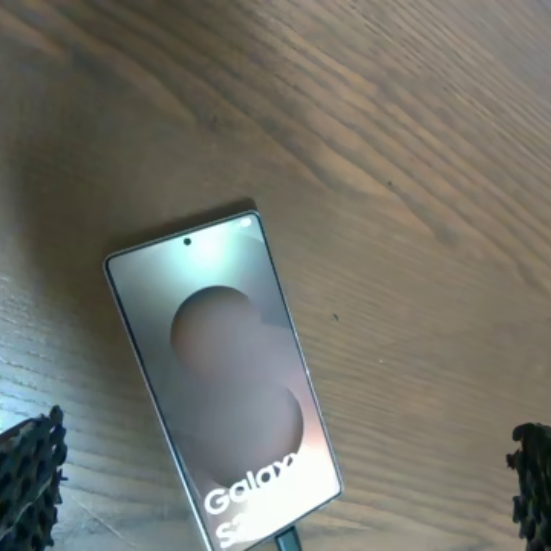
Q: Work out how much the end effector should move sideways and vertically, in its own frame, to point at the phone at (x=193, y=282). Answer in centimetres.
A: left 5.0 cm, then down 3.3 cm
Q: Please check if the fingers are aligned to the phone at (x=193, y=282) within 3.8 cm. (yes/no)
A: no
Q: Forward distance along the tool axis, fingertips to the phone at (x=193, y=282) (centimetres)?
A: 13.7 cm
